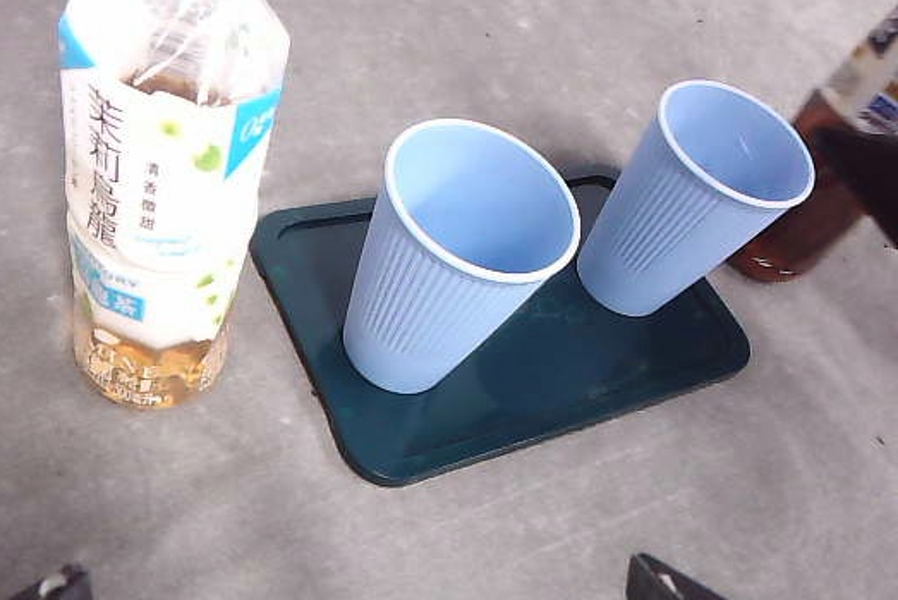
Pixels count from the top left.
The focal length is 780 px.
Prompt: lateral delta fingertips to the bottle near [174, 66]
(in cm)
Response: 5.1 cm left

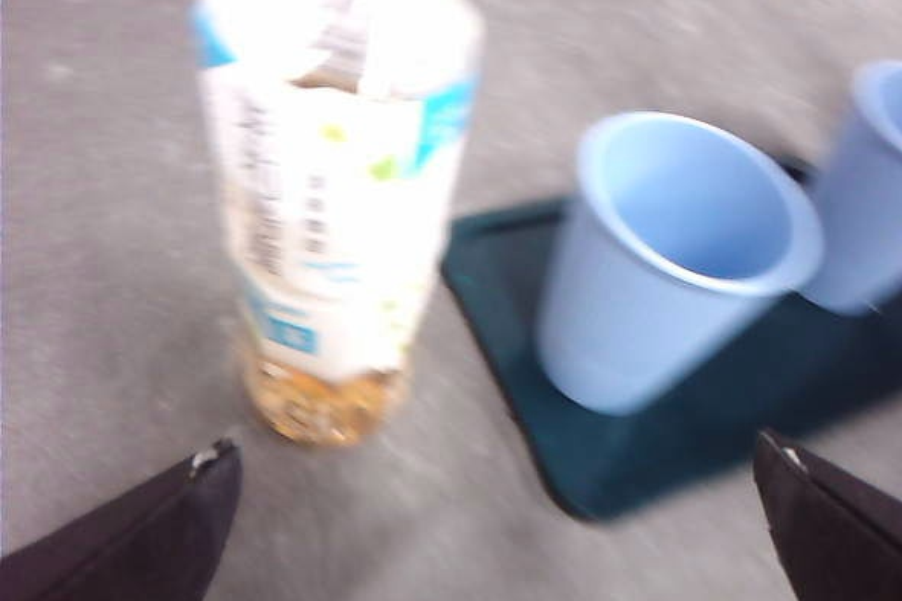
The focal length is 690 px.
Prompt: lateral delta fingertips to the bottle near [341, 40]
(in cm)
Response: 3.5 cm left

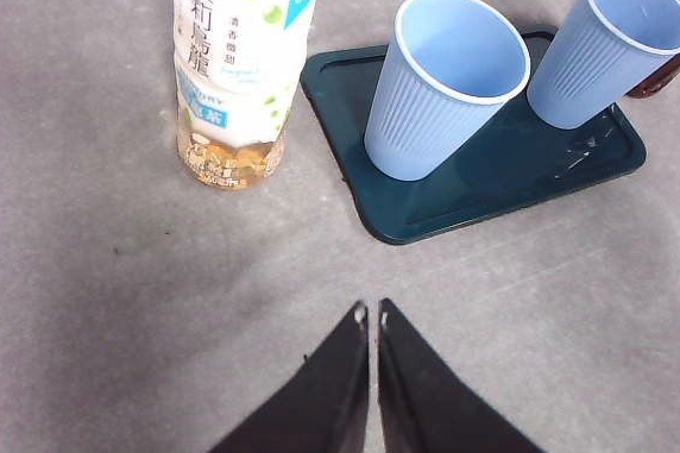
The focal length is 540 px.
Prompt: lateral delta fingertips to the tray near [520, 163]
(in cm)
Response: 11.3 cm right

